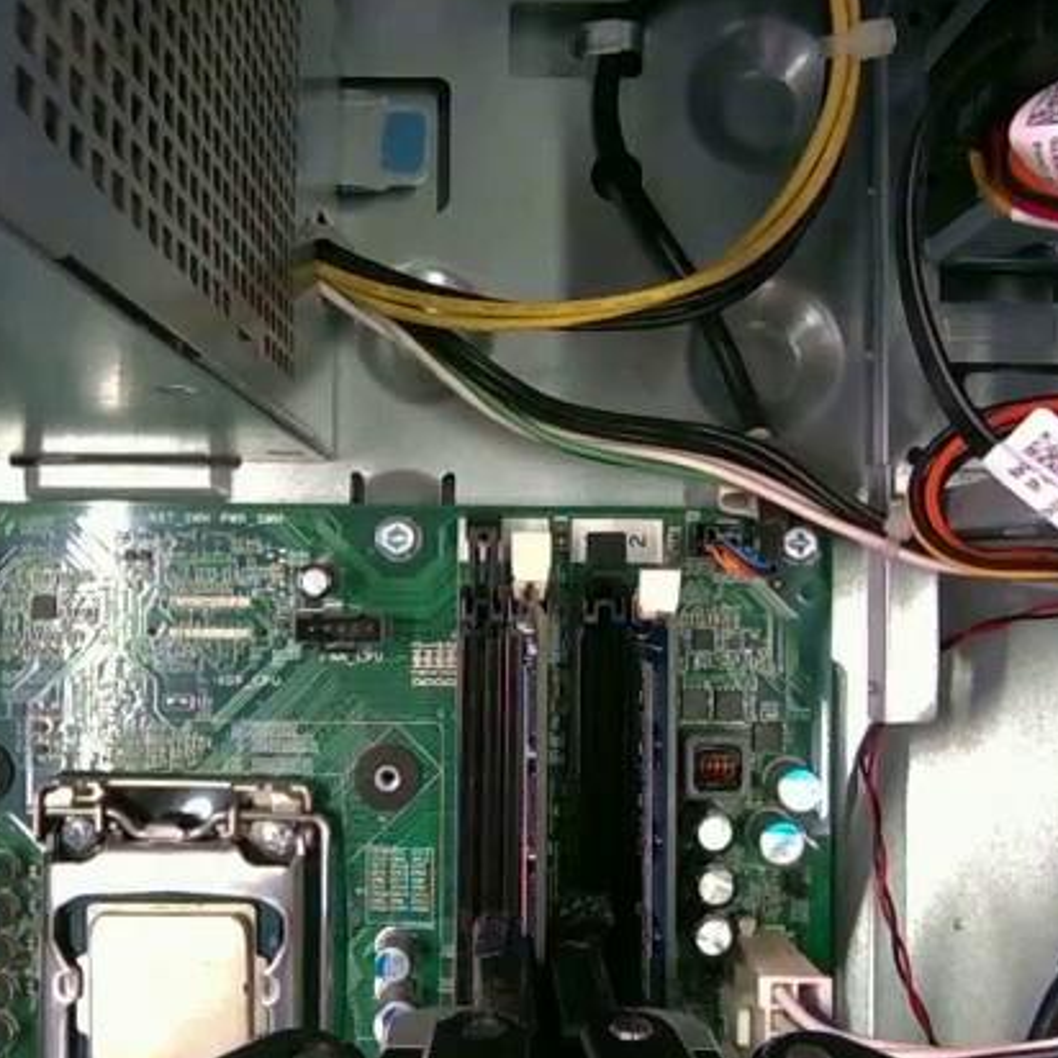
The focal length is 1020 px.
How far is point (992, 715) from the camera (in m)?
0.20
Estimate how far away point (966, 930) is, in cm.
19.7
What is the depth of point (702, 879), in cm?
17.3
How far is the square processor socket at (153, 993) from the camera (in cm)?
18.4
